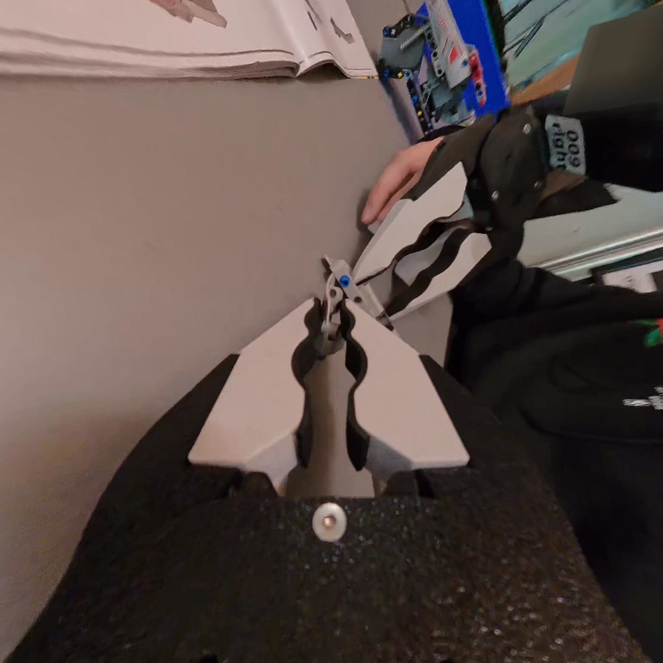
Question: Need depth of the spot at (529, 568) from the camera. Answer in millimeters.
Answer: 45mm

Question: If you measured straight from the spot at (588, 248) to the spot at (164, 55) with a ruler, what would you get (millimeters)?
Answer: 4089mm

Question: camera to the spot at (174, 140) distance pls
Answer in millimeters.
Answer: 122mm

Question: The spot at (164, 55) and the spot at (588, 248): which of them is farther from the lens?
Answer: The spot at (588, 248)

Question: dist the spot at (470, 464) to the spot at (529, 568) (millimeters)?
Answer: 20mm

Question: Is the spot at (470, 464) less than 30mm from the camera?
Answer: No

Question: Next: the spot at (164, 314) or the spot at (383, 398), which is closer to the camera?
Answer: The spot at (383, 398)

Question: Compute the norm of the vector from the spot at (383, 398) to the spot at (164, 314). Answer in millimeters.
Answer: 86mm

